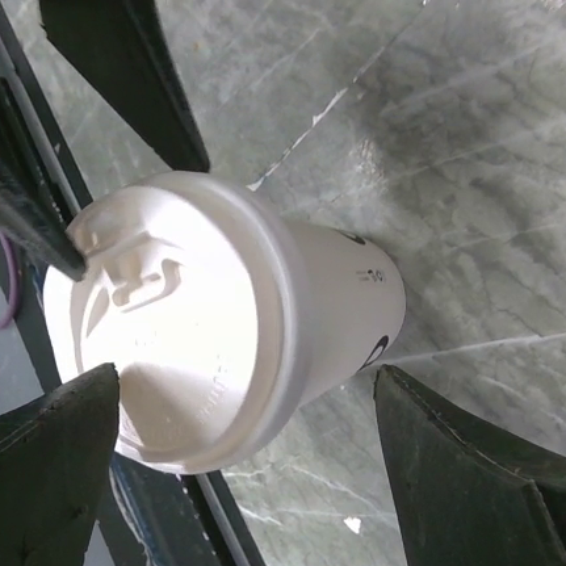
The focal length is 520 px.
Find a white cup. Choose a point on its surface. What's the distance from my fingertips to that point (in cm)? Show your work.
Where the fingertips would meet: pixel (247, 376), depth ≈ 14.9 cm
White cup: pixel (231, 311), depth ≈ 12.9 cm
Ahead = object depth − fingertip depth = 12.9 − 14.9 = -2.0 cm
Right of the fingertips ≈ -0.3 cm
Down from the fingertips ≈ -1.9 cm
Straight-line distance = √(ahead² + right² + down²) = √((-2.0)² + (-0.3)² + (-1.9)²) = 2.8 cm
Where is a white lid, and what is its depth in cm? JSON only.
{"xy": [160, 307], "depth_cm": 14.2}
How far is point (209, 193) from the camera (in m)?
0.137
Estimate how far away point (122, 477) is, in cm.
37.5
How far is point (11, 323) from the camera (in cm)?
46.3
